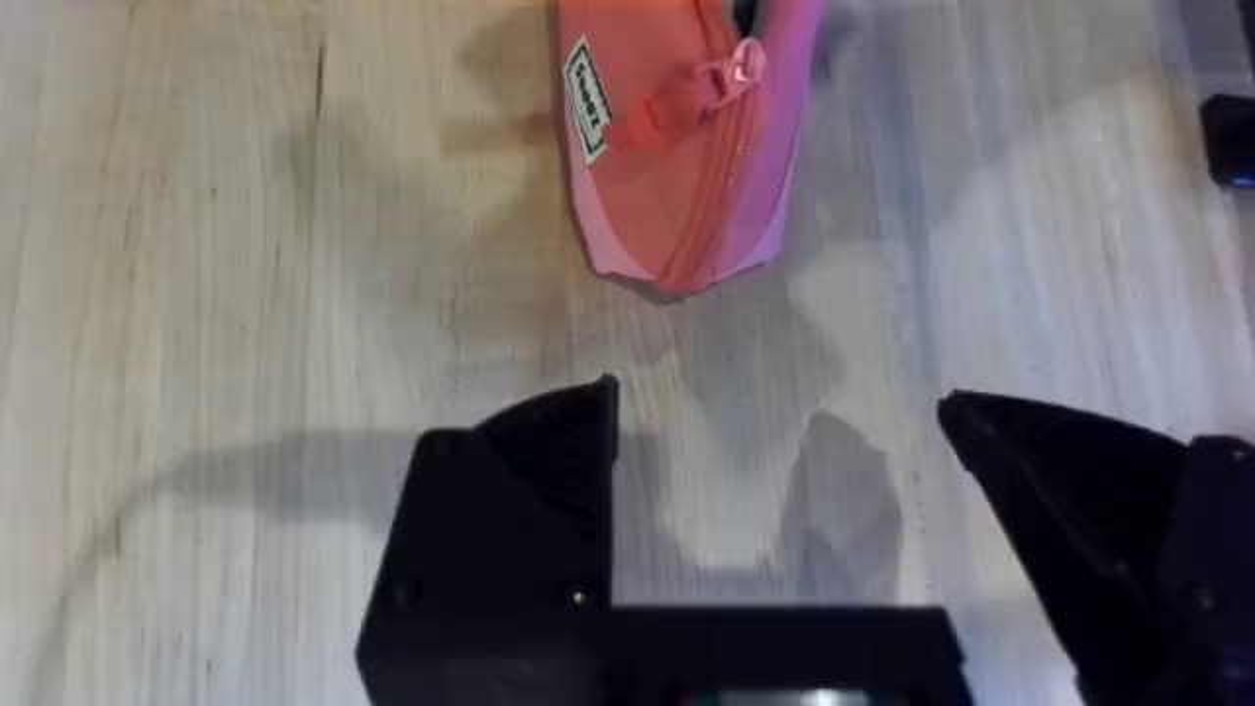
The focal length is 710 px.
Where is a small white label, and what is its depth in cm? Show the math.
Pixel: (591, 106)
Opposite edges: (574, 50), (602, 152)
Apparent size = sqrt((602 - 574)^2 + (152 - 50)^2) = 106 px
Physical size ≈ 3.8 cm
Distance from the camera = focal length * physical size / apparent size = 710 * 3.8 / 106 = 25.5 cm
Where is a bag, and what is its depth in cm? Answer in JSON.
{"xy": [687, 69], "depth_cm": 20.3}
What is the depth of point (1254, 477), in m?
0.143
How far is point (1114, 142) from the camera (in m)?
0.342
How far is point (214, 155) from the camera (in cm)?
25.9
